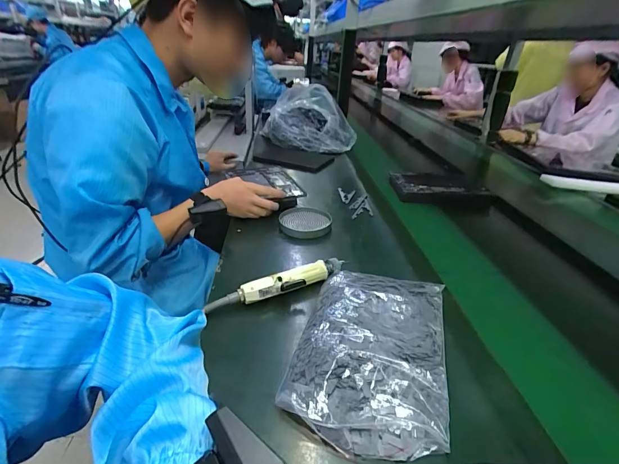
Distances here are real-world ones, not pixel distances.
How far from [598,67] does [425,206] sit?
5.012ft

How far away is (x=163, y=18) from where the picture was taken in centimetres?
65.1

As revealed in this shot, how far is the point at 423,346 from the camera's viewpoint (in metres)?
0.426

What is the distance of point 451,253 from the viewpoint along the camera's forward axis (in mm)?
729

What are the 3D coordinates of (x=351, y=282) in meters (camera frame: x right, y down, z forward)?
(0.067, 0.080, 0.540)

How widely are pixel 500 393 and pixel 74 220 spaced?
659 millimetres

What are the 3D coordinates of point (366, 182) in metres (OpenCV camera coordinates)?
(0.178, -0.154, 1.062)

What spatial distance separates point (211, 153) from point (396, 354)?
1.098 metres

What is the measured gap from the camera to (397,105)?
2643 millimetres

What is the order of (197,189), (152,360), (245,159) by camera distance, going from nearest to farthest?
1. (152,360)
2. (197,189)
3. (245,159)

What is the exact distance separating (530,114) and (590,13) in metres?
1.232

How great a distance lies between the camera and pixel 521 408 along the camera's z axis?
382mm

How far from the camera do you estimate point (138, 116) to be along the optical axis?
1.881 ft

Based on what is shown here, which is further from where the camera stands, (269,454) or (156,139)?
(156,139)

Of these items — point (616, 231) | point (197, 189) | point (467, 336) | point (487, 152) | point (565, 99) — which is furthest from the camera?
point (565, 99)

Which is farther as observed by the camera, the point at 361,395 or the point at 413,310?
the point at 413,310

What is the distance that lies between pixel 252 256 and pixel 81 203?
0.301 m

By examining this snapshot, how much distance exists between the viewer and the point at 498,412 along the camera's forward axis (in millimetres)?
384

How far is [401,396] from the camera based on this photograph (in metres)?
0.376

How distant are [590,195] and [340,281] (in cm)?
95.1

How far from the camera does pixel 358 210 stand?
0.843 meters

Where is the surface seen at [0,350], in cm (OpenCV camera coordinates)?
(-19.2, 7.4, 21.1)

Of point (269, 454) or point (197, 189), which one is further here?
point (197, 189)
